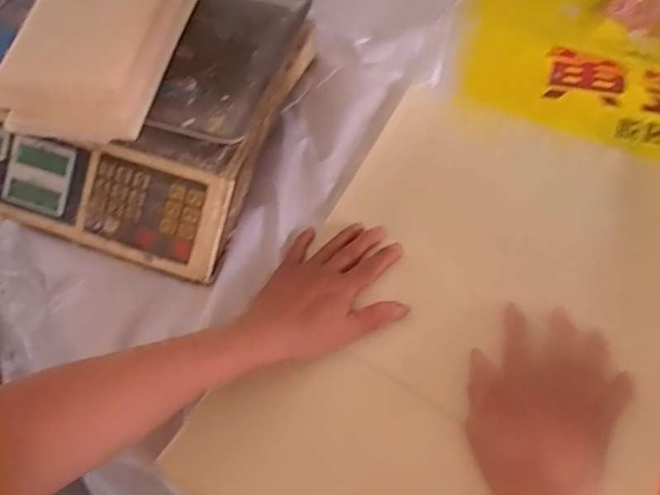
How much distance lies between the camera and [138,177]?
1.551 feet

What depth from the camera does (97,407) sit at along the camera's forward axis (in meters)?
0.36

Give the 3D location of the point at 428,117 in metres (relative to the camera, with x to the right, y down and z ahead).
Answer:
(0.107, -0.144, 0.606)

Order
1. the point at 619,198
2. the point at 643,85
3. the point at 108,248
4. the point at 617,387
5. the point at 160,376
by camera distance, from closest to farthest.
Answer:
the point at 160,376, the point at 617,387, the point at 108,248, the point at 619,198, the point at 643,85

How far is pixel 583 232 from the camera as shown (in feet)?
1.72

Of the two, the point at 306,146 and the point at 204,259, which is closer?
the point at 204,259

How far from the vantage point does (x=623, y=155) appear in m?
0.57

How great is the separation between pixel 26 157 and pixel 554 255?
50.0 cm

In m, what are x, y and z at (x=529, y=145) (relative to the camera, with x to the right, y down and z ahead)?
(0.208, -0.109, 0.589)

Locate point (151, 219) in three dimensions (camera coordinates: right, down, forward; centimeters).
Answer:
(-16.2, -2.6, 47.6)

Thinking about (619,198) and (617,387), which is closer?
(617,387)

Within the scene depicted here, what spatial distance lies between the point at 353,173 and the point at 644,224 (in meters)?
0.27

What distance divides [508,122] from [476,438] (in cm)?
35.2

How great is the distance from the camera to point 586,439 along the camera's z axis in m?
0.41

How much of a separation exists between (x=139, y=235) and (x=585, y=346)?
39.1 centimetres

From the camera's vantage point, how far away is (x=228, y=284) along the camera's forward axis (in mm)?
475

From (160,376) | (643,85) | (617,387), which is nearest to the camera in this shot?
(160,376)

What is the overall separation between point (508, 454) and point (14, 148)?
49.1 cm

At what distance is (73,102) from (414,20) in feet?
1.44

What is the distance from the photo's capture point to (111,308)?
1.559 feet

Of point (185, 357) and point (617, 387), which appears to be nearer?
point (185, 357)

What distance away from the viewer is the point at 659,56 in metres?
0.64

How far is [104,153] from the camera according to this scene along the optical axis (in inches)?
18.52
